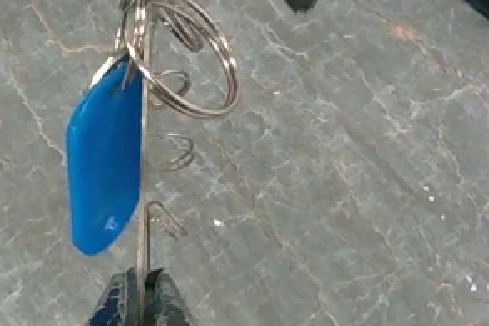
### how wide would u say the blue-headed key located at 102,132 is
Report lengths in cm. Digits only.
1.4

